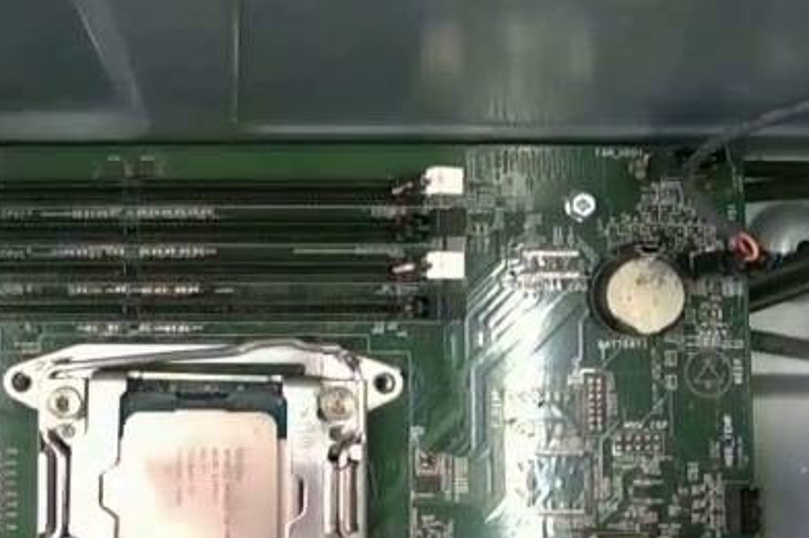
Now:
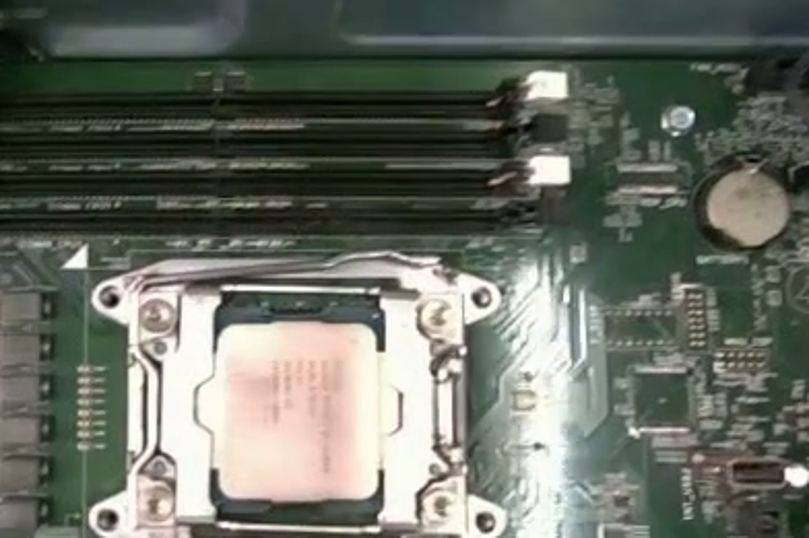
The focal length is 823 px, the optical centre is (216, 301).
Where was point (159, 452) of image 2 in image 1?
[68, 534]
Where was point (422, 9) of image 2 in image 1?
[319, 107]
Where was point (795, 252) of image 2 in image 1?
[694, 336]
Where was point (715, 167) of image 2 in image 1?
[616, 253]
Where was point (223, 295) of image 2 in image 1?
[130, 382]
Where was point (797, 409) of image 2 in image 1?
[692, 491]
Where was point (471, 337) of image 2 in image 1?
[373, 421]
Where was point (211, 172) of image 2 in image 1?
[120, 258]
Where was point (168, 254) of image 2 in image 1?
[78, 339]
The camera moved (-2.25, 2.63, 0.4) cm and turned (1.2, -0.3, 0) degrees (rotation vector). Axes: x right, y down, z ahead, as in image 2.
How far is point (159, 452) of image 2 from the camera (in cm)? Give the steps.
In image 1: (68, 534)
Lens distortion: small
With the camera's turn undone = (68, 534) rotated by (-1.2, 0.3, 0) degrees = (72, 553)
Disparity in y = 553 - 452 = 101 px
Pixels from centre = 553 - 301 = 252 px
Depth = (focal length × move down - pixels from centre × move ahead) / disparity = (823 × 2.63 - 252 × 0.4) / 101 = (2164.49 - 100.8) / 101 = 2063.69 / 101 = 20.4 cm
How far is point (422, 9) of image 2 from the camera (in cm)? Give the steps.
In image 1: (319, 107)
Lens distortion: small
With the camera's turn undone = (319, 107) rotated by (-1.2, 0.3, 0) degrees = (323, 125)
Disparity in y = 125 - 9 = 116 px
Pixels from centre = 125 - 301 = -176 px
Depth = (focal length × move down - pixels from centre × move ahead) / disparity = (823 × 2.63 - (-176) × 0.4) / 116 = (2164.49 - (-70.4)) / 116 = 2234.89 / 116 = 19.3 cm
